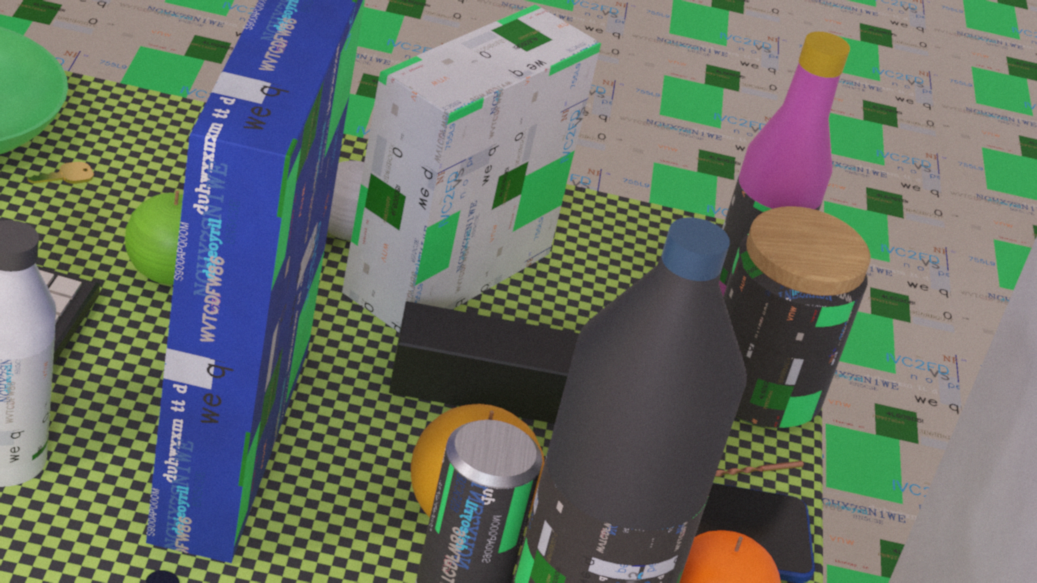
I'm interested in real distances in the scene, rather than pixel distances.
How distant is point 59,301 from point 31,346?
0.576ft

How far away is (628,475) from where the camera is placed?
3.302 ft

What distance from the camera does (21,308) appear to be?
1113 mm

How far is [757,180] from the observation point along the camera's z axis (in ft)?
4.46

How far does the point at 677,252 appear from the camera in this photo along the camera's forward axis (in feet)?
3.16

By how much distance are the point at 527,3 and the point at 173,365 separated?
206.6 centimetres

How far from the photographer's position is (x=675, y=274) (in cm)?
96.9

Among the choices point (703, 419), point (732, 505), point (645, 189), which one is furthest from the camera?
point (645, 189)

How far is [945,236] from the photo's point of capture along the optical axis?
278.8 cm

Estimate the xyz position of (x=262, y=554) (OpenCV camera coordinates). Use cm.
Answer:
(-15.0, 15.4, 118.0)

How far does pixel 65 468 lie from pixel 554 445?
0.33 meters

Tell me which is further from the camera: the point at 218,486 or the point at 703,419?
the point at 218,486

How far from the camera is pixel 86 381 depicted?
126.9 cm

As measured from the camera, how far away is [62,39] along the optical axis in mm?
2760

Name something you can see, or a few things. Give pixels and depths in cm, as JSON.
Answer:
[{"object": "key", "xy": [66, 174], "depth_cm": 143.2}]

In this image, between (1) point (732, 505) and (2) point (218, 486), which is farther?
(1) point (732, 505)

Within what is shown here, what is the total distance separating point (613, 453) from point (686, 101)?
198.3 centimetres

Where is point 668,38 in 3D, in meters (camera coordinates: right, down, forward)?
(0.230, -0.388, 3.082)
